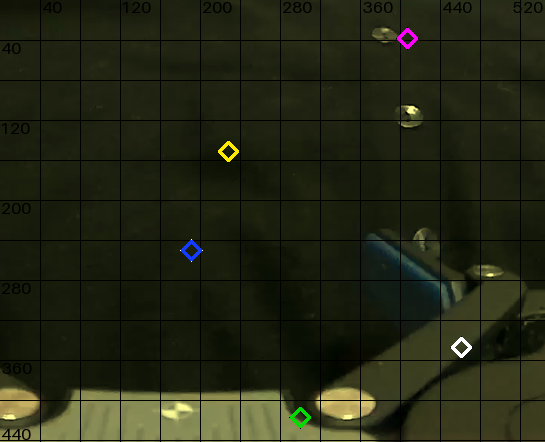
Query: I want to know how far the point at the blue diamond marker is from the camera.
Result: roughly 7.3 inches
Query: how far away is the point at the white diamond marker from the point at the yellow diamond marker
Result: roughly 5.7 inches
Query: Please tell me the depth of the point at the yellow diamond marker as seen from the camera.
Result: roughly 8.2 inches
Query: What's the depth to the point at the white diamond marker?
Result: roughly 3.2 inches
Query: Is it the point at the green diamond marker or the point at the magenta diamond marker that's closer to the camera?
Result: the point at the green diamond marker
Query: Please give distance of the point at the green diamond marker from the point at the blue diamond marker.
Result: roughly 4.9 inches
